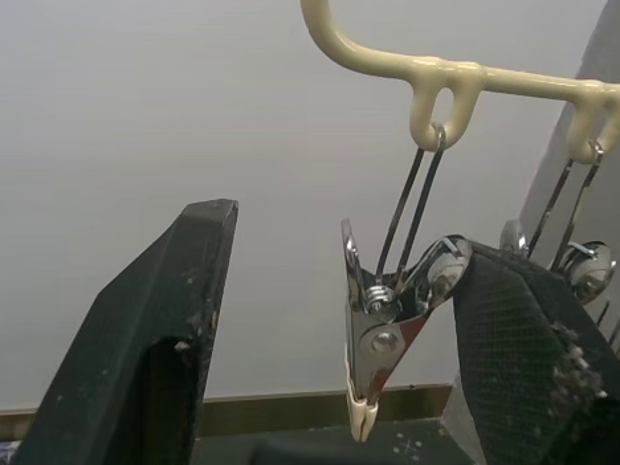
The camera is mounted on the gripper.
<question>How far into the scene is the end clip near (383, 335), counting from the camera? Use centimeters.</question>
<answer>11.8</answer>
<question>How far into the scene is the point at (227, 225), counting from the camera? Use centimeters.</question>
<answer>8.8</answer>
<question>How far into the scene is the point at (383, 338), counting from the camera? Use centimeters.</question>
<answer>11.9</answer>
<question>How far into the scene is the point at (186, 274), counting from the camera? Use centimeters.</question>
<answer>7.3</answer>
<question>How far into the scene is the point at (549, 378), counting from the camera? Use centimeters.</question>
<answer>7.0</answer>
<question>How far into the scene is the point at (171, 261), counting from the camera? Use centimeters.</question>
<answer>7.6</answer>
